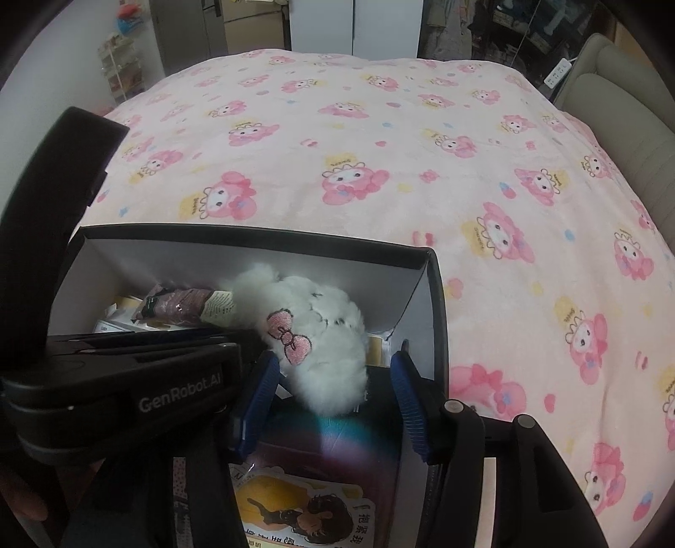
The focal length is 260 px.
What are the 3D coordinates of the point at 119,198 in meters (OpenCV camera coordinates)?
(-0.343, -0.143, 0.291)

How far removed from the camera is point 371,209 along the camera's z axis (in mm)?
271

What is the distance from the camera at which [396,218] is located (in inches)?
10.29

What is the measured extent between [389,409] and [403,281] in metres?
0.08

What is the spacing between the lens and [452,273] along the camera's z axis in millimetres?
225

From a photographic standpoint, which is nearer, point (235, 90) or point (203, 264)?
point (203, 264)

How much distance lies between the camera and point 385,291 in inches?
6.44

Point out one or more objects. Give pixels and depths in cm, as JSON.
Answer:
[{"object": "dark shiny card pack", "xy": [329, 442], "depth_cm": 13.5}, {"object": "pink bow", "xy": [298, 348], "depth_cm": 13.9}, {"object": "mauve snack packet", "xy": [176, 303], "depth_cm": 18.0}, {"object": "pink cartoon-print blanket", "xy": [380, 147], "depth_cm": 32.8}]

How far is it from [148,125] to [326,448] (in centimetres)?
73.8

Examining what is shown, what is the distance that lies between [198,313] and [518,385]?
0.27m

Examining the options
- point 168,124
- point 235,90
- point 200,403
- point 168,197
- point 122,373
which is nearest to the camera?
point 122,373

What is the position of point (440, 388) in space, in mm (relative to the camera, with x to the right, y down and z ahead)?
(42, 40, 93)

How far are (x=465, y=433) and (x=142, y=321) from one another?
0.774ft

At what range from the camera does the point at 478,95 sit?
0.44 metres

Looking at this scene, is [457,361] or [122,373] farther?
[457,361]

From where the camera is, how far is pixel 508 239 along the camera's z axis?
0.798 feet

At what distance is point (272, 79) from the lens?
1.598 ft

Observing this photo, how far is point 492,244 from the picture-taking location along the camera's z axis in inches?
9.47
